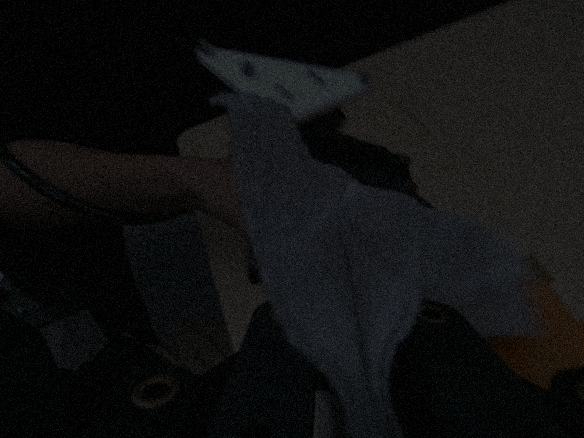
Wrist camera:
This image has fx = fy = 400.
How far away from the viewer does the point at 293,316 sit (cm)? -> Looks like 7.2 centimeters.
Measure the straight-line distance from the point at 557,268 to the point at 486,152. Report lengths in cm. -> Best guess: 14.1 centimeters.
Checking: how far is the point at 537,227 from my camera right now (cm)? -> Its depth is about 30.9 centimeters.
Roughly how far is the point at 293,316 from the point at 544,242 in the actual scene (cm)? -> Best guess: 29.8 centimeters.
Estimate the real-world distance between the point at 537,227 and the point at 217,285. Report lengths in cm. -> I get 26.4 centimeters.
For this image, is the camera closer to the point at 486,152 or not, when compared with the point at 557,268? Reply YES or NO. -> NO
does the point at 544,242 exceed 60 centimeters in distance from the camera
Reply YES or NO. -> NO
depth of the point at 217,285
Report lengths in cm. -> Roughly 34.2 centimeters from the viewpoint.
